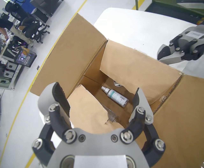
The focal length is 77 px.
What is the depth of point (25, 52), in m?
2.100
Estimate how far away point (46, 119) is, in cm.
7.4
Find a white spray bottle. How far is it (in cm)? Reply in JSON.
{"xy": [115, 96], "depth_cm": 32.2}
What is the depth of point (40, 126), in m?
1.521
